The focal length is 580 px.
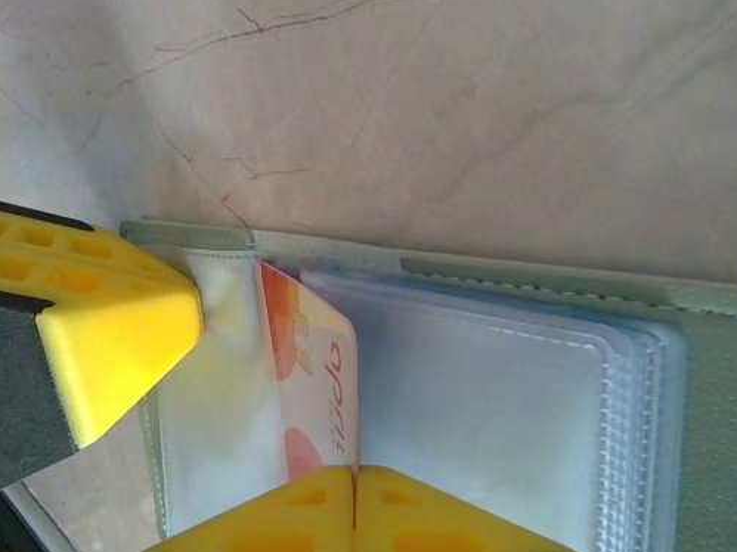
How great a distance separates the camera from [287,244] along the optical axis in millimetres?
124

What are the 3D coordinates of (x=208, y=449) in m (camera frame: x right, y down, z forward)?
(-0.045, 0.049, 0.162)

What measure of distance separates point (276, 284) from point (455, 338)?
0.136 ft

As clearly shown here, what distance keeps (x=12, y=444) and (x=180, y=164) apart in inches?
2.89

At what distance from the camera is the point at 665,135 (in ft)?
0.24

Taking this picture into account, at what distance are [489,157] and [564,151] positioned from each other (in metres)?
0.01

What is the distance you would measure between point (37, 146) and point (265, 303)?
0.12 meters

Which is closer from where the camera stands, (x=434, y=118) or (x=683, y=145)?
(x=683, y=145)

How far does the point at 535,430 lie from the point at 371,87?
63 millimetres

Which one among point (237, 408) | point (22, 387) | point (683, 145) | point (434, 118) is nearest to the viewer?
point (683, 145)

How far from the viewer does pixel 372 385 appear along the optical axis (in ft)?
0.37

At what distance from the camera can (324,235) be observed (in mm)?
116

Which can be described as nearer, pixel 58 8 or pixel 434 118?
pixel 434 118

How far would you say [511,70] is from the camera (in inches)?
3.26

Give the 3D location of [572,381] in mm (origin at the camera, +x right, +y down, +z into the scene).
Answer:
(30, 16, 87)

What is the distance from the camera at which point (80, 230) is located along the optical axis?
14.5cm

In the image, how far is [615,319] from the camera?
0.269 ft

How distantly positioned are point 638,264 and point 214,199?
9.4cm

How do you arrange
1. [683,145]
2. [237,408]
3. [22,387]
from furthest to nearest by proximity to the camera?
[237,408] > [22,387] > [683,145]

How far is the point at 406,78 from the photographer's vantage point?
0.309 feet

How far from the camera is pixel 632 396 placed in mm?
82

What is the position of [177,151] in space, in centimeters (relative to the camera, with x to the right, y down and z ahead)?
(-4.7, -3.1, 14.1)

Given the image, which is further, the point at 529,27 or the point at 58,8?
the point at 58,8
